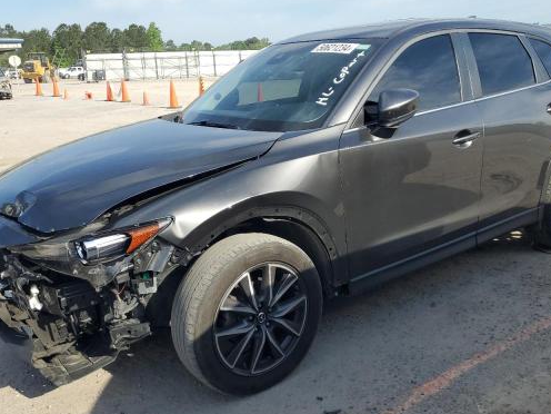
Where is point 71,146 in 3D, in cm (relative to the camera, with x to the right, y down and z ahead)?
(-132, -39, 368)

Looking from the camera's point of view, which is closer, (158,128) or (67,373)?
(67,373)

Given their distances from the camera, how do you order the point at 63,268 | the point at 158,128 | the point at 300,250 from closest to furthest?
the point at 63,268 → the point at 300,250 → the point at 158,128

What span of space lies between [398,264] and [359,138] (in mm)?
849

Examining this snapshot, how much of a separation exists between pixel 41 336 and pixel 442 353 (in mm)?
2130

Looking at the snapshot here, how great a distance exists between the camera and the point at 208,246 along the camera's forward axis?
280 cm

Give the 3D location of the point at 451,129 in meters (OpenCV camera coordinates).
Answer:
(1.12, -0.49, 3.52)

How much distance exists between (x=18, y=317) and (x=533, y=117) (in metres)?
3.58

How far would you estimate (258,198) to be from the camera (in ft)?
9.05

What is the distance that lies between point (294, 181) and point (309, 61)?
1.18 m

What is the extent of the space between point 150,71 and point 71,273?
185 feet

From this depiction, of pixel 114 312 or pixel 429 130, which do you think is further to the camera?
pixel 429 130

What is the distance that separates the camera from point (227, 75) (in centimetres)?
444

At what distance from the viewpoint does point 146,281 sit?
255 cm

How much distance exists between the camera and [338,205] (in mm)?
3061

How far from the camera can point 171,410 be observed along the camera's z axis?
115 inches

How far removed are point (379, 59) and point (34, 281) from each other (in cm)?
223

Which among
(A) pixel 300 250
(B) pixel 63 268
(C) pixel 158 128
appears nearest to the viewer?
(B) pixel 63 268

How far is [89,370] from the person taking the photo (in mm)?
2655

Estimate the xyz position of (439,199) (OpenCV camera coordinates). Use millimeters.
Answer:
(1044, -46, 3534)

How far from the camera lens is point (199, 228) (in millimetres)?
2612

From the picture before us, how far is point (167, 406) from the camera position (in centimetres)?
295
